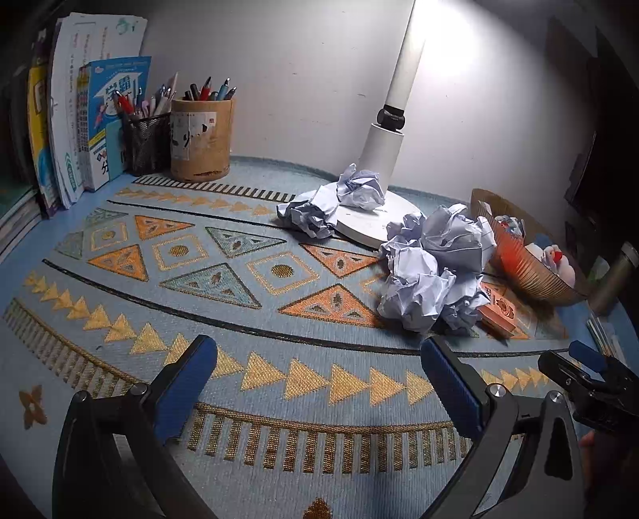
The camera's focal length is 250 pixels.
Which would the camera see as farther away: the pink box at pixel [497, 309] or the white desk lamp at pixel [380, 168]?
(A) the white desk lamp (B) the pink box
A
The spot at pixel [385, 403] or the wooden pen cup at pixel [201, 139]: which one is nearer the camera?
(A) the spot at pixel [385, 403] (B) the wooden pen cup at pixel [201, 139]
A
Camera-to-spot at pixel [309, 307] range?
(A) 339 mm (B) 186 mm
B
